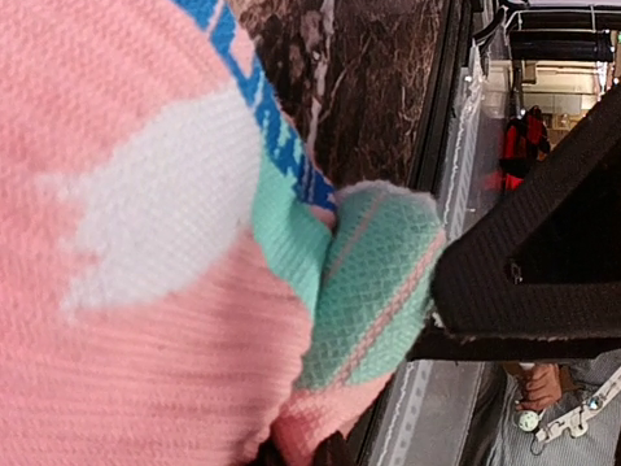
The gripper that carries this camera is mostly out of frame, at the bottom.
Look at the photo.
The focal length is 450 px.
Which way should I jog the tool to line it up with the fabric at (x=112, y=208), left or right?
Left, that's it.

